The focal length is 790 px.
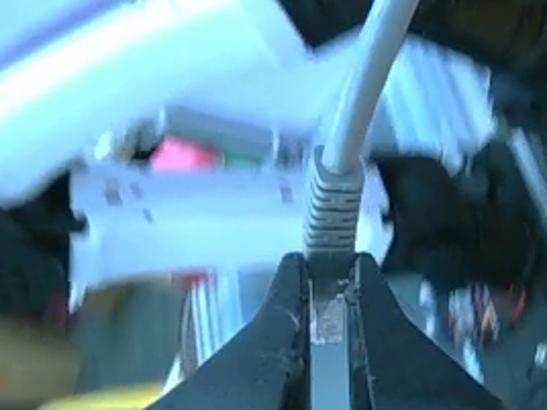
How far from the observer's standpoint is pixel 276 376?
8.7 centimetres

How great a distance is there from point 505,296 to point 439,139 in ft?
0.563

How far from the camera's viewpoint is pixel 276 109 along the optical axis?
897 mm

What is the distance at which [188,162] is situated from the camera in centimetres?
89.1

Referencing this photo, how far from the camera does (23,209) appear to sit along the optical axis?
0.433 metres

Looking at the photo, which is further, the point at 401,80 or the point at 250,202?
the point at 401,80

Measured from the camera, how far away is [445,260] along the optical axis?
52.5 centimetres

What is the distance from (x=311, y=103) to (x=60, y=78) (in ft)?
1.786

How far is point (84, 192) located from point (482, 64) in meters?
0.233

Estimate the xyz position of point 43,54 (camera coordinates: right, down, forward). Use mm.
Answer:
(-108, -72, 379)

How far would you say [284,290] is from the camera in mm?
118

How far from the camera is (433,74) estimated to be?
2.394 ft

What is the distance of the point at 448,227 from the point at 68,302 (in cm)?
24.0

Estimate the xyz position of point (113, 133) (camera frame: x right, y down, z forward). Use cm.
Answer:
(-8.0, -3.6, 40.5)

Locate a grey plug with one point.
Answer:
(339,217)

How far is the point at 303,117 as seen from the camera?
2.999 ft

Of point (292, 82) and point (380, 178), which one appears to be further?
point (292, 82)

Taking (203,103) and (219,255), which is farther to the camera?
(203,103)
